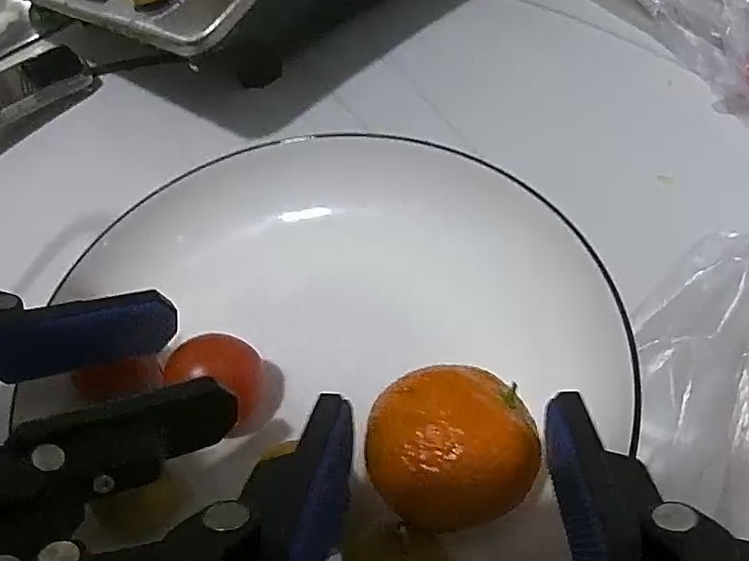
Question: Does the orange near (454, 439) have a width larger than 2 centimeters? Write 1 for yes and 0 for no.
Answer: 1

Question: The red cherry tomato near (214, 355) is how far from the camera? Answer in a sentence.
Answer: Along the camera's viewing axis, the red cherry tomato near (214, 355) is 14.0 centimeters out.

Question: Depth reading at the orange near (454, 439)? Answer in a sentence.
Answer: In this image, the depth of the orange near (454, 439) is roughly 11.1 centimeters.

